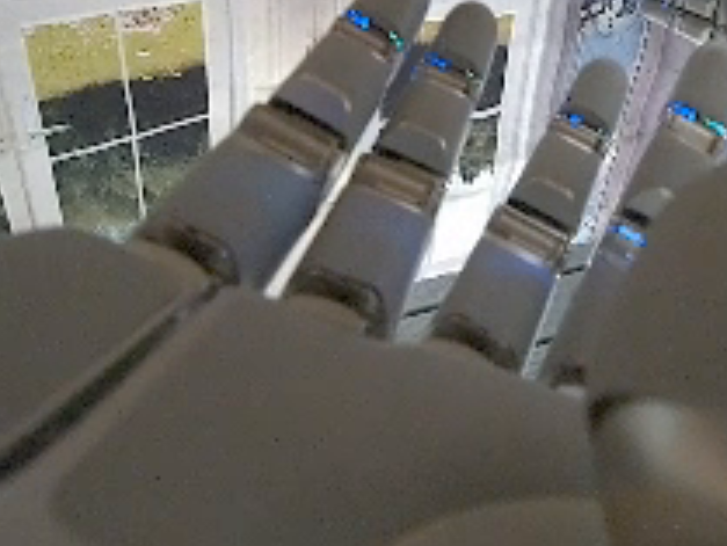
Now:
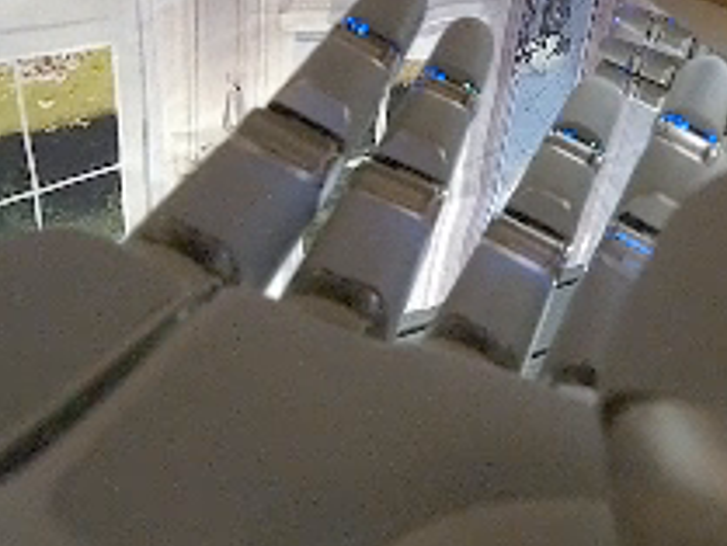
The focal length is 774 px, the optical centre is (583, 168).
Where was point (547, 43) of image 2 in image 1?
[613, 5]
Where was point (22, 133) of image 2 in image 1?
[122, 81]
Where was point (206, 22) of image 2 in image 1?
out of view
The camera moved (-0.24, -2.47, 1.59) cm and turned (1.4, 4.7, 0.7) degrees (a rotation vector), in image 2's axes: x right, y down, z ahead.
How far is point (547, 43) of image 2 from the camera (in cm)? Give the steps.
Same point in image 1: (613, 5)
Lens distortion: small, but non-square pixels can throw off triangulation
Depth by eye ≈ 100.2 cm
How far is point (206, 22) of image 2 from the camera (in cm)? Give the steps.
Same point in image 1: out of view, so can't triangulate
Depth by eye ≈ 74.2 cm
